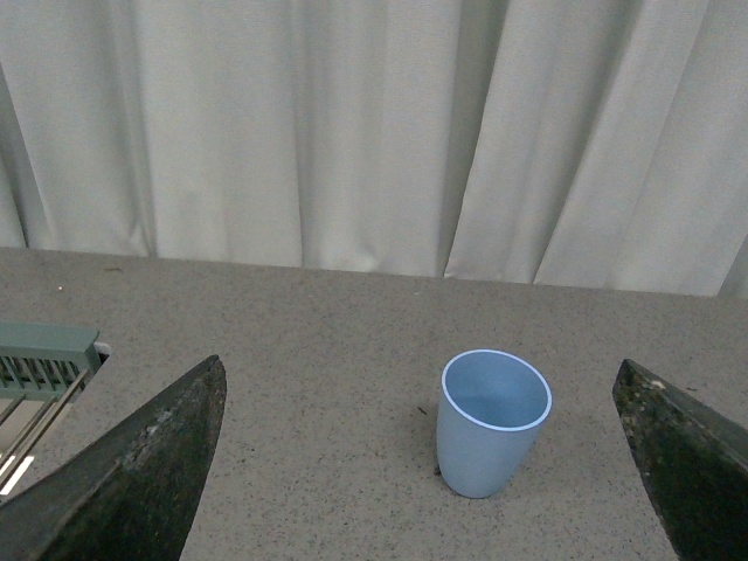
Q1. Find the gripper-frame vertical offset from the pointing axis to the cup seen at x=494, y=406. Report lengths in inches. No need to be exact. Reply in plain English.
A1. The gripper's vertical error to the cup seen at x=494, y=406, expressed in its own frame, is 8 in down.

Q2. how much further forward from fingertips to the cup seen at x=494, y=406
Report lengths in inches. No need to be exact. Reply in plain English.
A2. In the gripper's forward direction, the gap from the tips to the cup seen at x=494, y=406 measures 8 in.

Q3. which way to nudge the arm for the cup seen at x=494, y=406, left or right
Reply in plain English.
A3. Relative to my fingers, the cup seen at x=494, y=406 is on my right.

